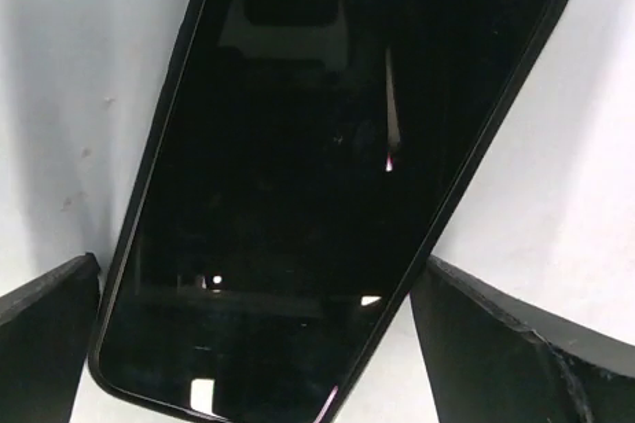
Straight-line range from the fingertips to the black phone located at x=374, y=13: 2.9 in.
